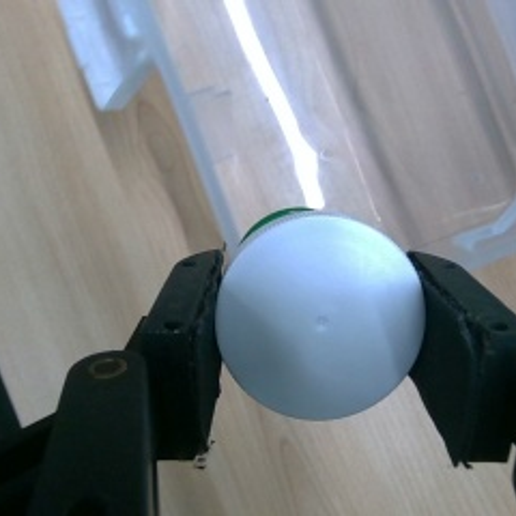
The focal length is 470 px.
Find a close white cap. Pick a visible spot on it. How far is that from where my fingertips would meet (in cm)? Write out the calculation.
Where the fingertips would meet: at (308, 293), depth ≈ 11.2 cm
Close white cap: at (321, 297), depth ≈ 8.8 cm
Forward = object depth - fingertip depth = 8.8 - 11.2 = -2.4 cm
Right of the fingertips ≈ 0.0 cm
Down from the fingertips ≈ -0.1 cm
Distance = sqrt(forward^2 + right^2 + down^2) = sqrt((-2.4)^2 + 0.0^2 + (-0.1)^2) = 2.4 cm
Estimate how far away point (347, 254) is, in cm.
8.8
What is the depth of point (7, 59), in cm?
27.0
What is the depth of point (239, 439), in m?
0.267
